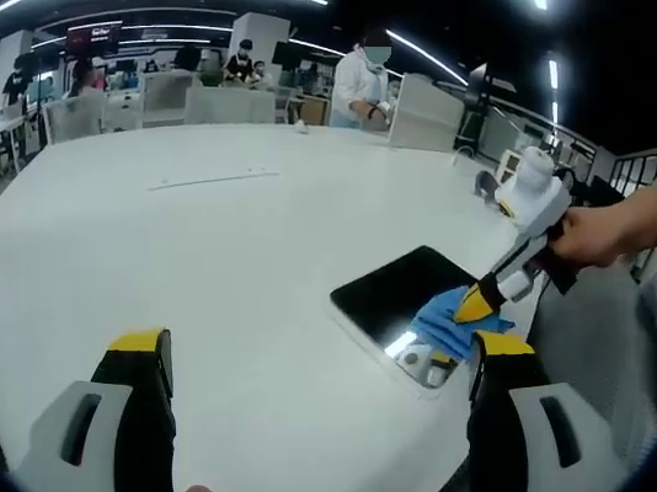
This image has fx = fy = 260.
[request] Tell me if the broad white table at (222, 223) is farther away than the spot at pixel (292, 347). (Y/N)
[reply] Y.
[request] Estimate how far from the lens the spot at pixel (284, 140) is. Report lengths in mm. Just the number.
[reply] 1009
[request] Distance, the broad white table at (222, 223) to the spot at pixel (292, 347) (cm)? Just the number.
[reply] 24.7
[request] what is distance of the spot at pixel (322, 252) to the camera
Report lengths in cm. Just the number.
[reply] 38.0
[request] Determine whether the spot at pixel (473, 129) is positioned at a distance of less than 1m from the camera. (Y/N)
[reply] N.
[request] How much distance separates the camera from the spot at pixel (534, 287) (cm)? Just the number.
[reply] 41.6
